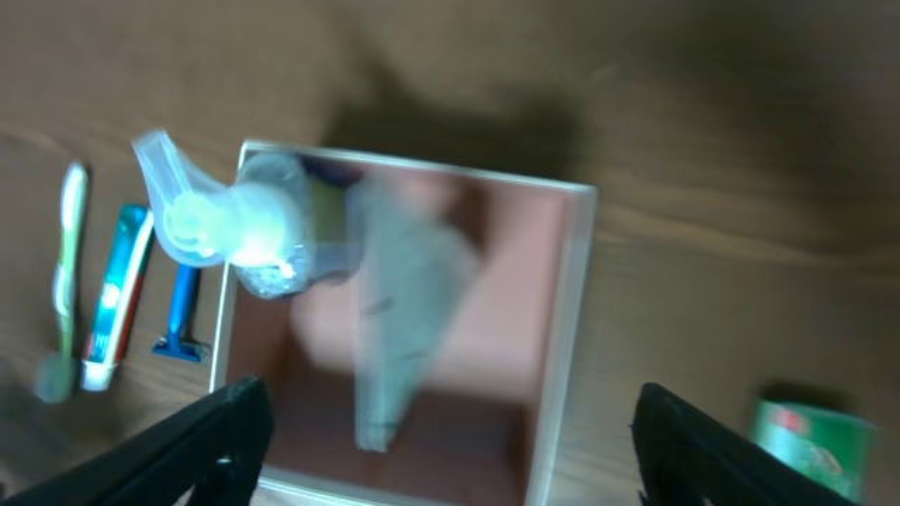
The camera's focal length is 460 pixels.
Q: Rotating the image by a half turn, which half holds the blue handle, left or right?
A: right
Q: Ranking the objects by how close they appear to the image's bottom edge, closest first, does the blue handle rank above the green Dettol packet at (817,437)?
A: no
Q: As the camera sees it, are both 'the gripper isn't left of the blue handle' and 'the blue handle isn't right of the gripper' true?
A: yes
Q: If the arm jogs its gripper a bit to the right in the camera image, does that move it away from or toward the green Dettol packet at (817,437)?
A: toward
